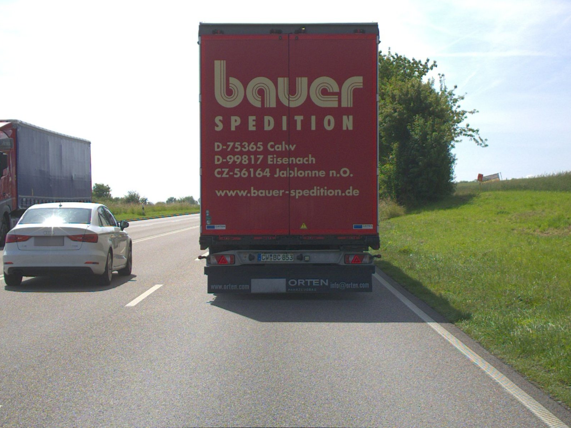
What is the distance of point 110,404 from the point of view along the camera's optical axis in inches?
345

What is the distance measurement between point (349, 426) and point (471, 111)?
237 feet

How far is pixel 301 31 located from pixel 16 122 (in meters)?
26.1

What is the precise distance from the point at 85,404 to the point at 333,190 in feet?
27.8

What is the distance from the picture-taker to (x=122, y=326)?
14029mm

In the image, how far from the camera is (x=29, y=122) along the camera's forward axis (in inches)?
1612

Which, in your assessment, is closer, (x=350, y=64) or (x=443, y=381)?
(x=443, y=381)

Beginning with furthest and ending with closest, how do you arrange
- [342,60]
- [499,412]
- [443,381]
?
[342,60] > [443,381] > [499,412]

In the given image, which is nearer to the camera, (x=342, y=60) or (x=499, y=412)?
(x=499, y=412)

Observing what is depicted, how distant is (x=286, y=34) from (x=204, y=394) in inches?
336

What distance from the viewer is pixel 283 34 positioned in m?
16.8

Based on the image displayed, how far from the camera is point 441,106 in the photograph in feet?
211

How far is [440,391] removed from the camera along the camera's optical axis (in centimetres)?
947

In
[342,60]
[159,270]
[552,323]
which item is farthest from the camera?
[159,270]

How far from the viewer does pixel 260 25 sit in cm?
1690

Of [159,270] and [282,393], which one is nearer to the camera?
[282,393]

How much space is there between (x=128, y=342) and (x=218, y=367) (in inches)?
77.9

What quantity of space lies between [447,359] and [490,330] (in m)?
2.29

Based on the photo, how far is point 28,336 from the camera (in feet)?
42.8

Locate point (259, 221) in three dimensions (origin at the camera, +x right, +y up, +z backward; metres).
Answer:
(-0.36, -0.11, -16.99)

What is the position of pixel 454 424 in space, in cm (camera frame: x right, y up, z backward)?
(113, -140, -819)

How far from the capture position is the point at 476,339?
507 inches

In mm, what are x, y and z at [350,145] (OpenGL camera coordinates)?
(898, 941, -16911)
